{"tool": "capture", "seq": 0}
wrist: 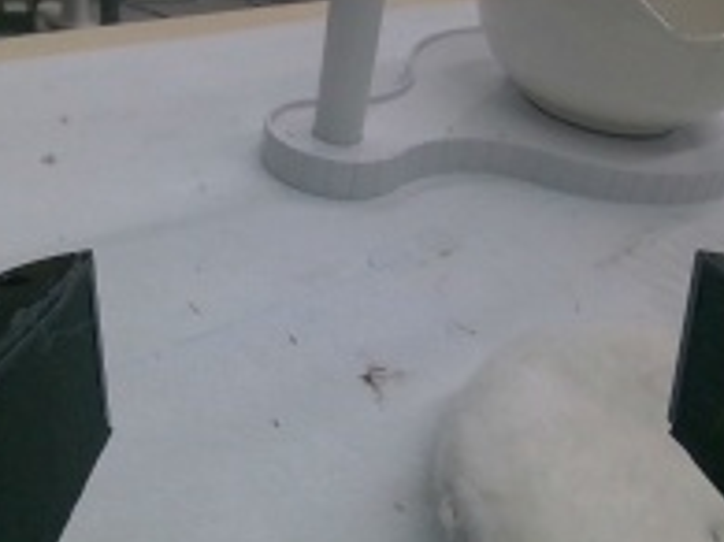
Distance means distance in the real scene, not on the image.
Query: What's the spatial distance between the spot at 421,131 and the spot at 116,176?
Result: approximately 4.9in
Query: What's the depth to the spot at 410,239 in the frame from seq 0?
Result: approximately 11.6in
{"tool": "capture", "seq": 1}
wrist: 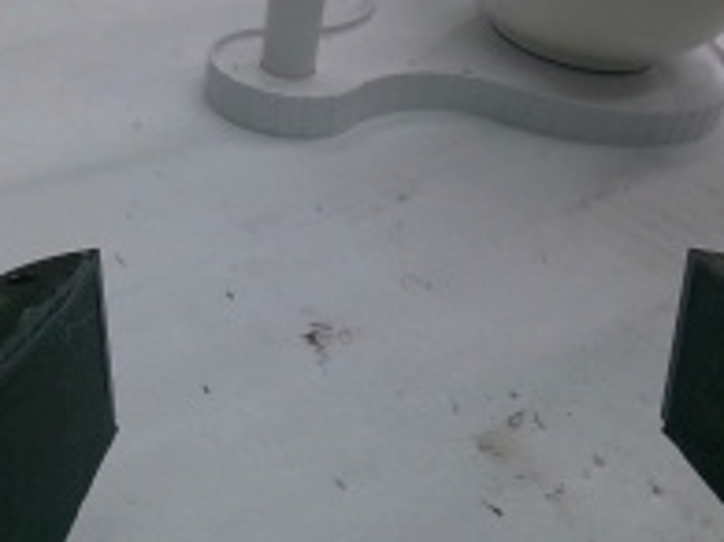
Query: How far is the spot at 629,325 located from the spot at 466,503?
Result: approximately 3.5in
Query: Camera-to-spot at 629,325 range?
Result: approximately 9.3in
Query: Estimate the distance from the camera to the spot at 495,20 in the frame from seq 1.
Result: approximately 13.5in
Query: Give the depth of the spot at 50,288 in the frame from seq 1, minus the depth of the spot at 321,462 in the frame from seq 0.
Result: -4.4in
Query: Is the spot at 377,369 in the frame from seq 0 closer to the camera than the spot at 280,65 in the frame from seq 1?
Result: yep
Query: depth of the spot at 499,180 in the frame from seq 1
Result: approximately 11.3in
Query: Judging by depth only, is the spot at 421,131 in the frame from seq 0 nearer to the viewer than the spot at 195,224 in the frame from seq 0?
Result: nope
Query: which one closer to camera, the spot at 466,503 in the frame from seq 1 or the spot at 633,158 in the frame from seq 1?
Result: the spot at 466,503 in the frame from seq 1
